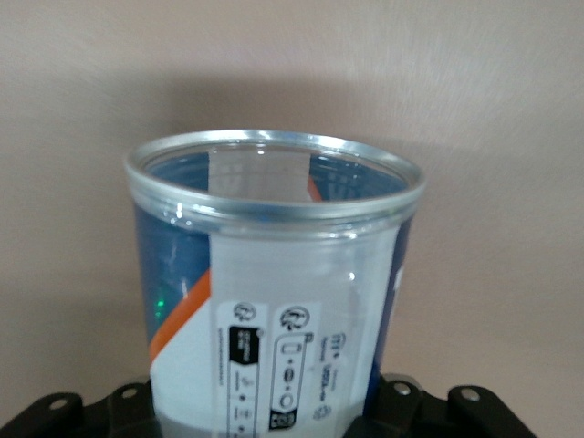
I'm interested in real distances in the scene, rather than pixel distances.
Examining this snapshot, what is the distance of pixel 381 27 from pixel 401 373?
0.19 m

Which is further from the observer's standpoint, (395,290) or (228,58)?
(228,58)

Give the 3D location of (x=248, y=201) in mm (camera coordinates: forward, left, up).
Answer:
(77, 10, 4)

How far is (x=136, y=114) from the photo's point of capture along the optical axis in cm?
17.4

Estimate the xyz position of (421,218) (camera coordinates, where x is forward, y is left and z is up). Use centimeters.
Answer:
(17.8, -6.4, 0.1)

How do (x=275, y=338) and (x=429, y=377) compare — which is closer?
(x=275, y=338)

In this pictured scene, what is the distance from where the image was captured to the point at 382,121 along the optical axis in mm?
165

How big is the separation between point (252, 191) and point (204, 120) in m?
0.04

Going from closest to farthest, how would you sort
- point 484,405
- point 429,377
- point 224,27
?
point 484,405 < point 224,27 < point 429,377

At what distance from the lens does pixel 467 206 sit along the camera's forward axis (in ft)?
0.57

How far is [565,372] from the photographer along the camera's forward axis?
201 millimetres

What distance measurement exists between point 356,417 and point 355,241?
0.05m

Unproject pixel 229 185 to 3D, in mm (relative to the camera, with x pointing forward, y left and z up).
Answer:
(163, 30, 16)

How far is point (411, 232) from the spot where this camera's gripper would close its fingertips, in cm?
9.1

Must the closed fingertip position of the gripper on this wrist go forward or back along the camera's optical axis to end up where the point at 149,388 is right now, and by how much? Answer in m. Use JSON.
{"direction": "back", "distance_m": 0.049}

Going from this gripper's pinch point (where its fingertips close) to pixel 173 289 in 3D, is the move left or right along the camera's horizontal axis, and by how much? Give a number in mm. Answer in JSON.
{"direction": "left", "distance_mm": 18}

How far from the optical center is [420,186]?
0.16 meters

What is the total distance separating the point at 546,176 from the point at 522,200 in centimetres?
1.5

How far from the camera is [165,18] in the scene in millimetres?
158

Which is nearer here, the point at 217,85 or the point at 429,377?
the point at 217,85

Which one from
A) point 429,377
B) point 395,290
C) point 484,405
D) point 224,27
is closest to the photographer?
point 484,405

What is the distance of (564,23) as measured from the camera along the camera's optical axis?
0.477 feet

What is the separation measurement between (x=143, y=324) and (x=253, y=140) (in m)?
0.14

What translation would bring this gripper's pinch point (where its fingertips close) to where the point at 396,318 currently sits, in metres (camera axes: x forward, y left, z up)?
(0.035, -0.069, 0.004)

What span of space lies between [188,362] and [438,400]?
7.6 centimetres

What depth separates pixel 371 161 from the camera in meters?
0.16

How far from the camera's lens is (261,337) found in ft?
0.27
